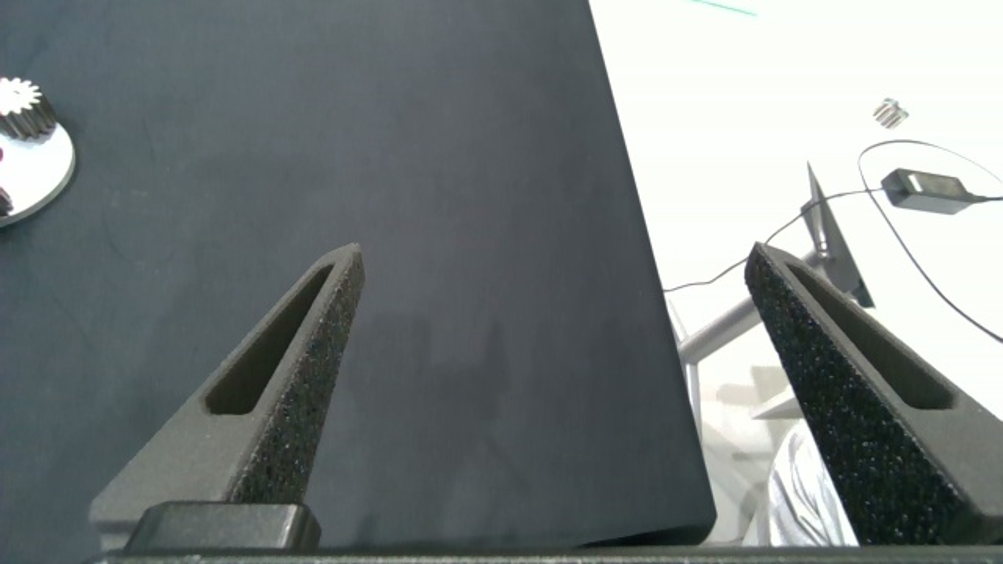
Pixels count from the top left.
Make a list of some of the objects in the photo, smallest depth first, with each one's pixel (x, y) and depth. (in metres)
- white round plate: [33, 173]; 0.402 m
- black power adapter: [906, 188]; 0.692 m
- white cloth: [801, 506]; 0.697 m

